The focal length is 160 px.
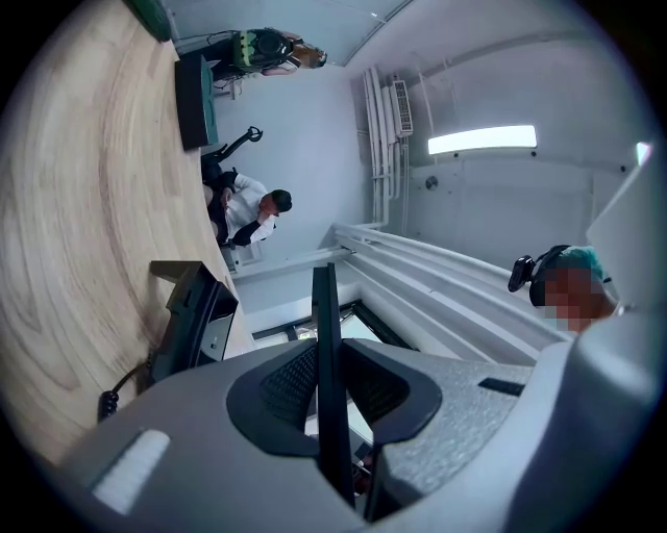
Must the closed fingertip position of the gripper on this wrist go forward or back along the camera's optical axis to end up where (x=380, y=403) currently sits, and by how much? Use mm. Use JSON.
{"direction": "back", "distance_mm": 44}

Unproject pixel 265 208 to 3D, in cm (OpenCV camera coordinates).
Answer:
(-49.2, -40.6, 107.2)

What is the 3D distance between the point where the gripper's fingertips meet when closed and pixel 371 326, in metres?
1.573

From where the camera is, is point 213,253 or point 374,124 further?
point 374,124

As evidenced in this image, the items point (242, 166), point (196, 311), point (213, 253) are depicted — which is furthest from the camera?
point (242, 166)

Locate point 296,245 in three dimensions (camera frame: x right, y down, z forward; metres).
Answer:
(-0.582, -0.305, 2.511)

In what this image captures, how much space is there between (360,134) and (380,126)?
19.12 inches

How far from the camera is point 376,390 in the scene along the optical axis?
68 mm

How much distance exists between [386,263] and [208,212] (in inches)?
64.49

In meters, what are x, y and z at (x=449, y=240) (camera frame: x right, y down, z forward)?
(1.743, -0.341, 2.018)

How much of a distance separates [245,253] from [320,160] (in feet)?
6.003

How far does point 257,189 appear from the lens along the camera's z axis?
3.843 feet

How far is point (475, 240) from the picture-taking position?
65.47 inches

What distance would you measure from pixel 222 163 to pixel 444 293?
2895 mm

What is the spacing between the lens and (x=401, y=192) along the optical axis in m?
2.406

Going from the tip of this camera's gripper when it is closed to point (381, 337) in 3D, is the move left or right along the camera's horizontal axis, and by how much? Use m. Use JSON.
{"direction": "right", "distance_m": 0.465}

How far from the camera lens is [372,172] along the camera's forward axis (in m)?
2.641

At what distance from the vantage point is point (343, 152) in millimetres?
2311

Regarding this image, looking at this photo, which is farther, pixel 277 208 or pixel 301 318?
pixel 301 318

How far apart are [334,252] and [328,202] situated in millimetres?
893

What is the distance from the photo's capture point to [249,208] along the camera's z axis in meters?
1.149

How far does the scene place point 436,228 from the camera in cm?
218.1

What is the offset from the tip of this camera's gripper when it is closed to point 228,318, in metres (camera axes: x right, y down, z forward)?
(-0.170, 0.032, 0.104)

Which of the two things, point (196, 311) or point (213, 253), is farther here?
point (213, 253)

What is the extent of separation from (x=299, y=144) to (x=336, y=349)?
2.705 meters

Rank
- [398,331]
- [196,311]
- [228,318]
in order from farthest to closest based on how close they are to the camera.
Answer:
1. [398,331]
2. [228,318]
3. [196,311]

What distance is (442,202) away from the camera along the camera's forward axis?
6.514ft
